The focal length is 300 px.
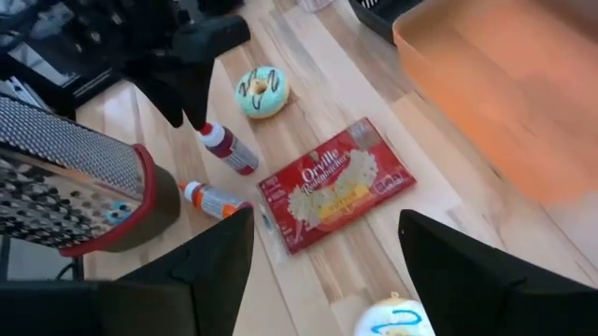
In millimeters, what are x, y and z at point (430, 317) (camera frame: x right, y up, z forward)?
(38, -42, 86)

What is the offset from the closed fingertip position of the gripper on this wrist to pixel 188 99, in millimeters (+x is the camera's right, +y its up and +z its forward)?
(-114, 84, 174)

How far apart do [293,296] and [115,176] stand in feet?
0.782

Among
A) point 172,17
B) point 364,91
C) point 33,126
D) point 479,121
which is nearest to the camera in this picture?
point 172,17

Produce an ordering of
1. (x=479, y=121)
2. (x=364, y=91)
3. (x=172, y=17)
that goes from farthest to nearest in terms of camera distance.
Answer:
(x=364, y=91) > (x=479, y=121) > (x=172, y=17)

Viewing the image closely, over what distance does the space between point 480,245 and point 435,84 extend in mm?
308

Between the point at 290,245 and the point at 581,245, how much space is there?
0.275 m

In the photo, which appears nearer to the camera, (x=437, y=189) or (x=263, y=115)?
(x=437, y=189)

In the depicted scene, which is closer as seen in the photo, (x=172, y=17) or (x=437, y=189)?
(x=172, y=17)

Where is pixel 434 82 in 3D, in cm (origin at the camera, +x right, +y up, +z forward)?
(15.2, 9.8, 34.0)

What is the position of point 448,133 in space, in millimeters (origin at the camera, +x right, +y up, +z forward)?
(173, 41, 350)

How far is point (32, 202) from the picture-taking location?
28.4cm

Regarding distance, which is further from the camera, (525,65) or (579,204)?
(525,65)

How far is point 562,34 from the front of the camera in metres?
0.350

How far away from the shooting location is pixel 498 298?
2.36 inches

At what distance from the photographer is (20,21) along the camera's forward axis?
18.57 inches

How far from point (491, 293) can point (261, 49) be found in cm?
51.2

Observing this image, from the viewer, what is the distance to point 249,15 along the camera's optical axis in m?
0.557

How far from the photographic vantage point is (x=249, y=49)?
0.519 m

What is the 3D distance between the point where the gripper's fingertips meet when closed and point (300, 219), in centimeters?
24.6

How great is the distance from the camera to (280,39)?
503 millimetres

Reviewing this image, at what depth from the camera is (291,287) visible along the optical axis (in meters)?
0.341

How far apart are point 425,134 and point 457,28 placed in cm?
15.9

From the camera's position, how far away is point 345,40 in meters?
0.457

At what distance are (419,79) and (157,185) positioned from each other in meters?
0.357

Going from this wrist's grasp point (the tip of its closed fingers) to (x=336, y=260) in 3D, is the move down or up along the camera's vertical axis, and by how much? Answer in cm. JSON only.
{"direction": "down", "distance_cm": 8.3}

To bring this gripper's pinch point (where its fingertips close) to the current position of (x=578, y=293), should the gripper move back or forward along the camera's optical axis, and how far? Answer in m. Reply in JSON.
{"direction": "back", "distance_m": 0.064}
